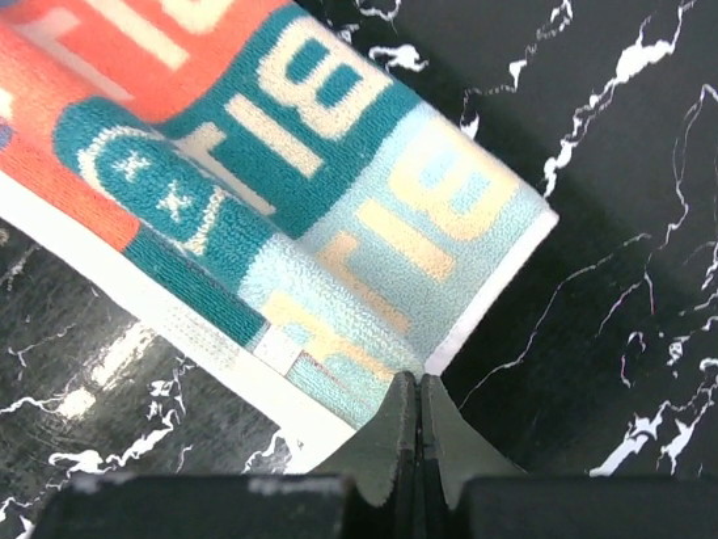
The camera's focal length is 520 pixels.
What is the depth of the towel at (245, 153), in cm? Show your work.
Actual size ~ 12.9 cm
Opposite edges: (129, 308), (334, 36)
Size in pixels = sqrt((334 - 129)**2 + (308 - 36)**2) = 341 px
Depth = focal length * actual size / size in pixels = 520 * 12.9 / 341 = 19.7 cm
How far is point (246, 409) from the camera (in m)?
0.207
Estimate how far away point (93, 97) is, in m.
0.148
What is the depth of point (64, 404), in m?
0.205
